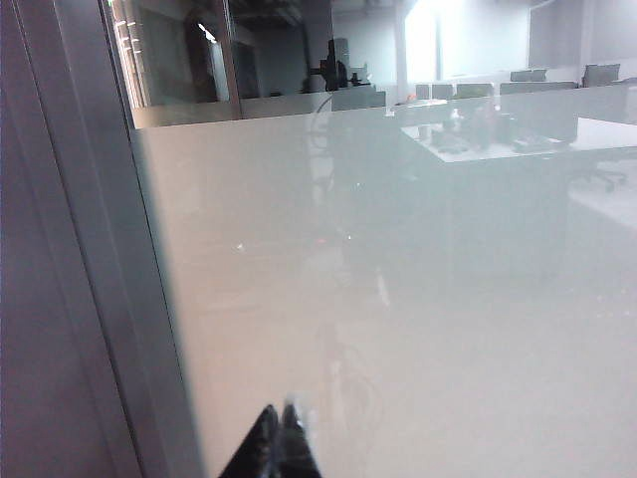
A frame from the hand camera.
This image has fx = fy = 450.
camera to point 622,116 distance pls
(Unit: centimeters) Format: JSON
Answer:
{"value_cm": 36.8}
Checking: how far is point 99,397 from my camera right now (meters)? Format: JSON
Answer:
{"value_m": 0.447}
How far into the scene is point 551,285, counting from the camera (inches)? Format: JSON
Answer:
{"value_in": 16.6}
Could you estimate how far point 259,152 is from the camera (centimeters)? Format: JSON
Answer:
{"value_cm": 40.8}
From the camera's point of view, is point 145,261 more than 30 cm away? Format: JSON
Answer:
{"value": true}
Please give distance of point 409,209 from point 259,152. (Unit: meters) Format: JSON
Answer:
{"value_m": 0.145}
